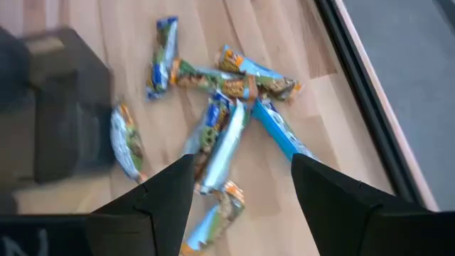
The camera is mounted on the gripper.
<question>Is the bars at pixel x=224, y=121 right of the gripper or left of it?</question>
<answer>left</answer>
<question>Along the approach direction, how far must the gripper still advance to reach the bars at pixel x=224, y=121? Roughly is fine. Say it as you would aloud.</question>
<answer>one hundred ninety-seven millimetres</answer>
